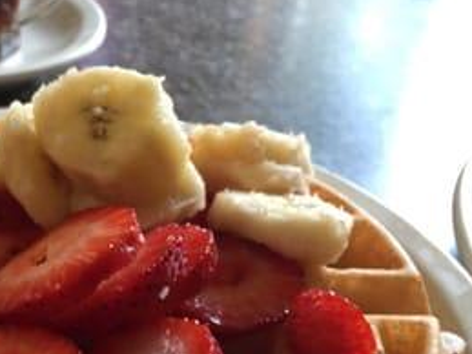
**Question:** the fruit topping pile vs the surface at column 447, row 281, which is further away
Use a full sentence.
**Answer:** Between the surface at column 447, row 281 and the fruit topping pile, the one that lies farther from the camera is the surface at column 447, row 281.

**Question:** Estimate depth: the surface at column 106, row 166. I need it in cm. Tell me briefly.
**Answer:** The depth of the surface at column 106, row 166 is 36.4cm.

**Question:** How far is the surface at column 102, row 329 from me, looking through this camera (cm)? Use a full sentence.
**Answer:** Looking through the camera, the surface at column 102, row 329 is about 35.2cm away.

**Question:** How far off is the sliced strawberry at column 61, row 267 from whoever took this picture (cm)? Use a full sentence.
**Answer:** The depth of the sliced strawberry at column 61, row 267 is 34.7cm.

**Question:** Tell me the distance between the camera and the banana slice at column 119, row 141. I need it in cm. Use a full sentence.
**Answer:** The banana slice at column 119, row 141 lies at roughly 36.3cm from the camera.

